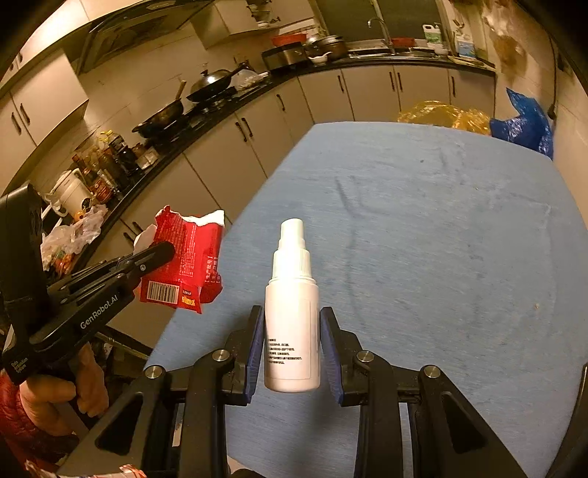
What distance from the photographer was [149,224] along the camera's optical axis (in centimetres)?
78.9

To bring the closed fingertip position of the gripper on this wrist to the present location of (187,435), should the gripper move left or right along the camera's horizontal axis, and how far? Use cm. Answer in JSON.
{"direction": "left", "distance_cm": 2.8}

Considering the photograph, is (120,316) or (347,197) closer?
(347,197)

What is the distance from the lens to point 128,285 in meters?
0.127

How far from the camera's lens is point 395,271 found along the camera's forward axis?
0.244 meters

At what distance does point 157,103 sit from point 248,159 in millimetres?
788

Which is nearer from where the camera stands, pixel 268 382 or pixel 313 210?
pixel 268 382

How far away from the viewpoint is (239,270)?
12.69 inches

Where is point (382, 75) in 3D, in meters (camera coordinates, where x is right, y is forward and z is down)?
(0.610, 1.050, -1.173)

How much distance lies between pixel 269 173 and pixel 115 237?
98.4cm

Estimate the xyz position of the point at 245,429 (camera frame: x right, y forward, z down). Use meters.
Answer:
(-0.047, 0.183, 0.187)

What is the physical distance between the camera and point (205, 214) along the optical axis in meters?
1.029

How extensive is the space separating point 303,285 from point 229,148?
113.4 centimetres

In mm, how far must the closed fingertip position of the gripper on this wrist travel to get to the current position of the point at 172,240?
127

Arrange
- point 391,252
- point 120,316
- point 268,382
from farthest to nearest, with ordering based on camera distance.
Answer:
point 120,316 > point 391,252 > point 268,382

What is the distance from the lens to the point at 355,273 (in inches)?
10.26

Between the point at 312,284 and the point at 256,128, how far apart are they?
131.0 cm

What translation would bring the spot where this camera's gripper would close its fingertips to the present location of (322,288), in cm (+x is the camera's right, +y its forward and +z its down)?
(3.8, 13.3, 0.5)

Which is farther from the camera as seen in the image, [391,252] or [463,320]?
[391,252]

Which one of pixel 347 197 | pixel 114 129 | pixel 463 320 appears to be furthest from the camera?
pixel 114 129

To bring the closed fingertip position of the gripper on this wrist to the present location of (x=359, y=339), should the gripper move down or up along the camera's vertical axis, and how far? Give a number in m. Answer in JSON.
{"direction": "down", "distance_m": 0.052}

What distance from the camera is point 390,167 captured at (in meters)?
0.359

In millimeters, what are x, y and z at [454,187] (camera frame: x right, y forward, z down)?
(269, 285, -108)

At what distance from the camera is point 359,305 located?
0.771ft

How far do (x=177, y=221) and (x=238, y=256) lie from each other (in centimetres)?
16.2

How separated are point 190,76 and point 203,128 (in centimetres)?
81.1

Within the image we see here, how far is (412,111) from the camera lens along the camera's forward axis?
0.769 meters
